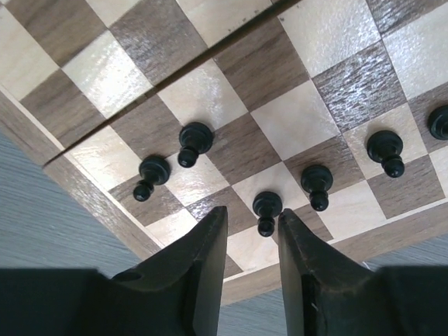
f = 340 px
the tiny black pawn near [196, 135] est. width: 1.4 cm.
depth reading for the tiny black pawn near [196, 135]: 15.2 cm.
